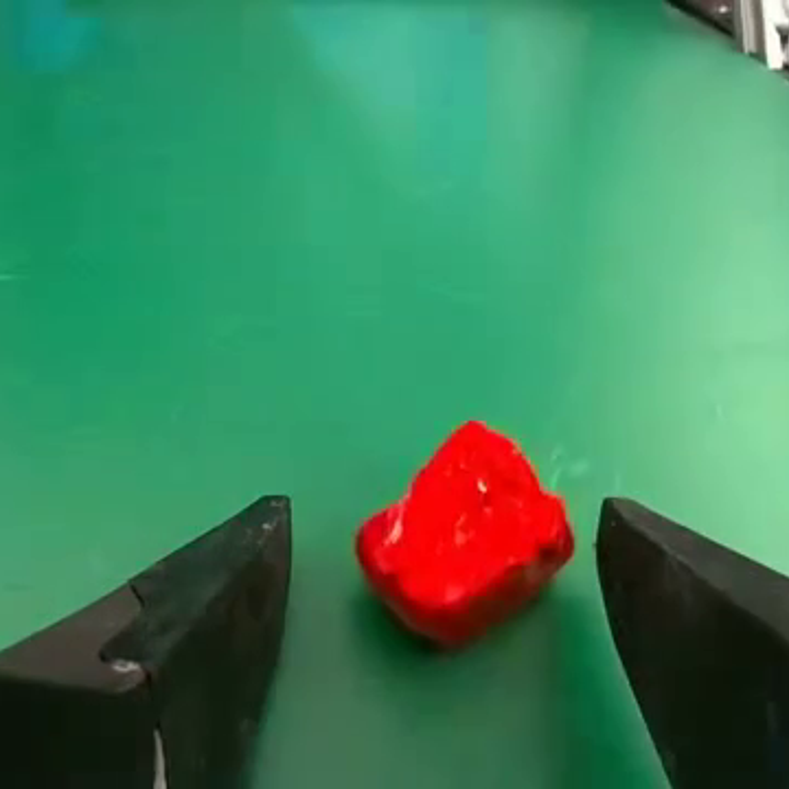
The small red pepper lies roughly 1 cm from the fingertips.
